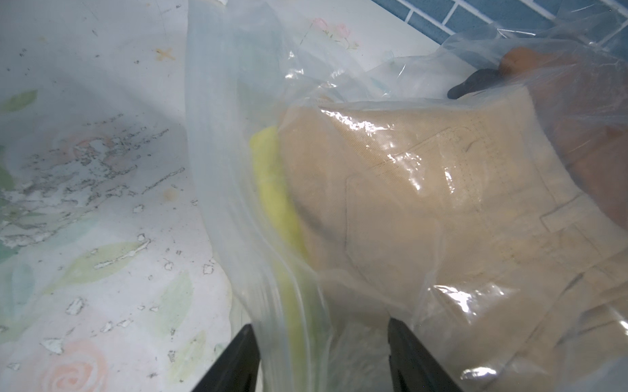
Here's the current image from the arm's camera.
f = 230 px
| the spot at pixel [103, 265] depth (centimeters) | 18.8 |
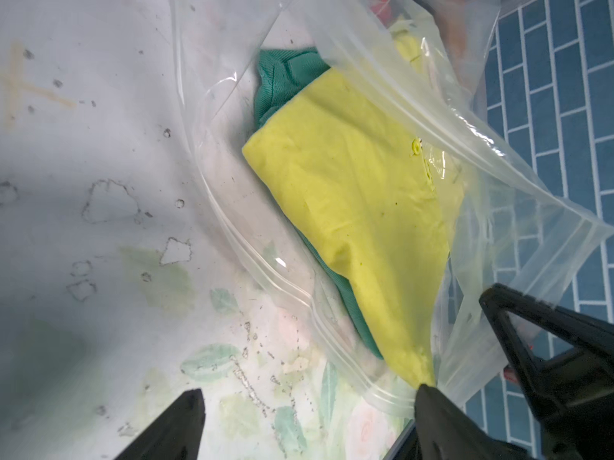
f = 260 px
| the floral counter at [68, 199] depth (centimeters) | 11.1 |
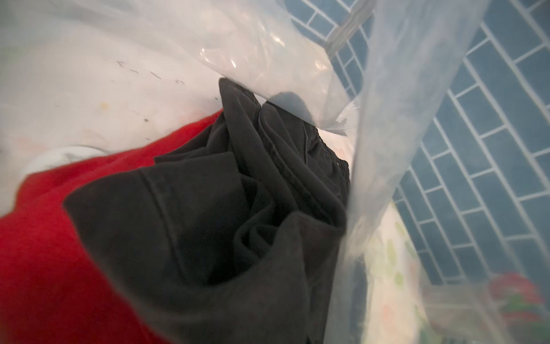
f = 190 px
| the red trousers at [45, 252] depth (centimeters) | 11.3 |
